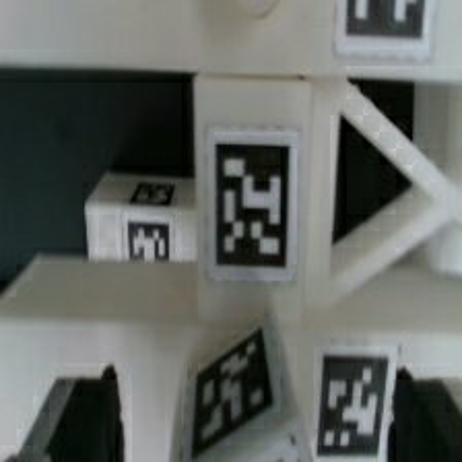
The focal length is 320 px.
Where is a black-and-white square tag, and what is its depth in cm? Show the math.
Pixel: (252, 174)
Edge pixels: (209, 204), (295, 204)
Size in pixels = 295 - 209 = 86 px
Physical size ~ 2.4 cm
Distance = focal length * physical size / size in pixels = 320 * 2.4 / 86 = 8.9 cm
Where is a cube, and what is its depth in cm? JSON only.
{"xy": [355, 382], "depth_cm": 9.9}
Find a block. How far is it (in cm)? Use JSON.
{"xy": [240, 407], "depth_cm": 7.6}
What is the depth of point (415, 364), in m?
0.098
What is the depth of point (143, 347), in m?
0.097
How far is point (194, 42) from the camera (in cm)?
8.3
